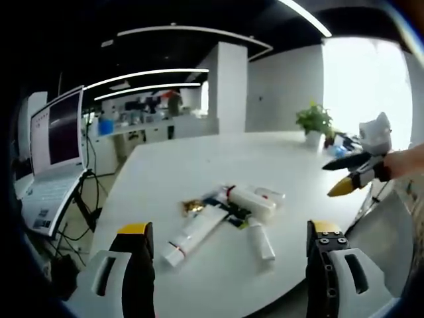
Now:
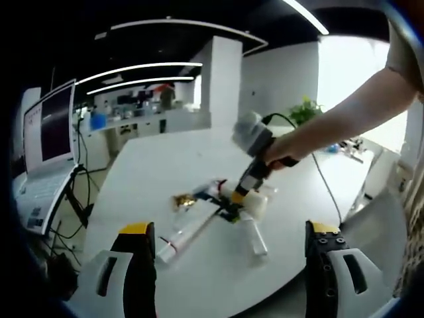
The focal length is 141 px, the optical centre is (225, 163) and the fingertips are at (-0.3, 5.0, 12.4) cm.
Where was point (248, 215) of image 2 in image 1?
[256, 221]
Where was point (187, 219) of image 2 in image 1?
[195, 225]
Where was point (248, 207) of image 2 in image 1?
[256, 212]
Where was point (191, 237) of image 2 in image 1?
[199, 242]
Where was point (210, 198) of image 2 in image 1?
[218, 204]
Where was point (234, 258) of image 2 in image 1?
[241, 262]
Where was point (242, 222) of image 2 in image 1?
[251, 228]
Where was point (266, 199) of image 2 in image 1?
[274, 205]
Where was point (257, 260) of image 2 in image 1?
[265, 265]
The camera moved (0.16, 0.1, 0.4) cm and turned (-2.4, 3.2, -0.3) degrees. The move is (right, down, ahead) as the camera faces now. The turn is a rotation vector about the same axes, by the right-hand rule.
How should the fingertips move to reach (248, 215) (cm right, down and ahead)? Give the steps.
Same point in image 1: (256, 221)
Lens distortion: small
With the camera's turn undone = (256, 221) rotated by (2.4, -3.2, 0.3) degrees = (247, 214)
Parallax in x = 247 - 248 = -1 px, too small to triangulate
Estimated depth ≈ 28.5 cm
Right of the camera ≈ 5.0 cm
Down from the camera ≈ 11.2 cm
Offset = (right, down, depth) - fingertips = (5.0, 11.2, 28.5) - (-0.3, 5.0, 12.4) = (5.3, 6.2, 16.1) cm
Would the fingertips close on that exact spot? no
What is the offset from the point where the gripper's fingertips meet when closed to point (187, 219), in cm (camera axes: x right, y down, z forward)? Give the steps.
Same point in image 1: (195, 225)
Lens distortion: small
With the camera's turn undone = (195, 225) rotated by (2.4, -3.2, 0.3) degrees = (187, 219)
Parallax in x = 187 - 187 = 0 px, too small to triangulate
Estimated depth ≈ 26.7 cm
Right of the camera ≈ -7.9 cm
Down from the camera ≈ 11.7 cm
Offset = (right, down, depth) - fingertips = (-7.9, 11.7, 26.7) - (-0.3, 5.0, 12.4) = (-7.6, 6.7, 14.3) cm
Would the fingertips close on that exact spot? no
